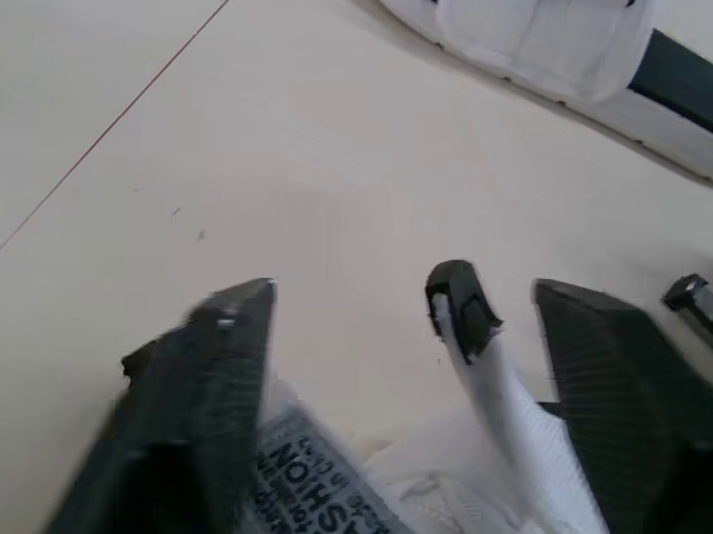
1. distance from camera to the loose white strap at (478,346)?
9.8 centimetres.
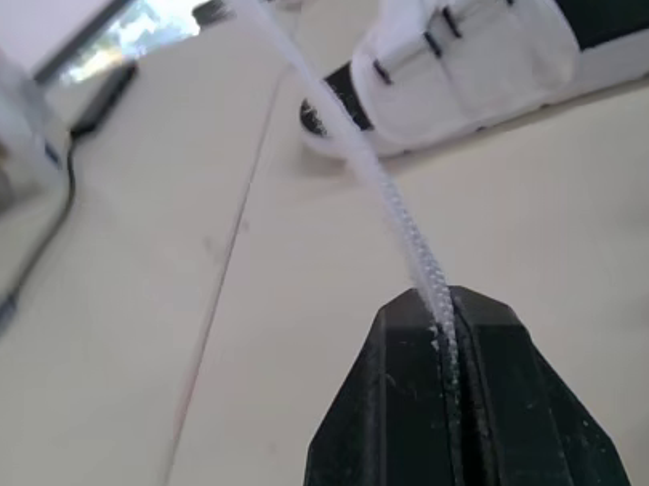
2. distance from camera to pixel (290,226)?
33.7 centimetres.
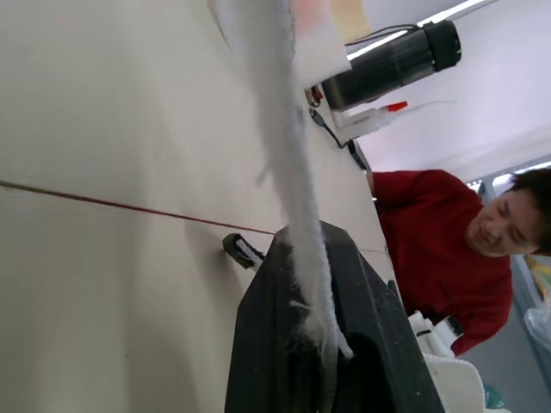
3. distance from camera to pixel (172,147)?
13.1 centimetres.
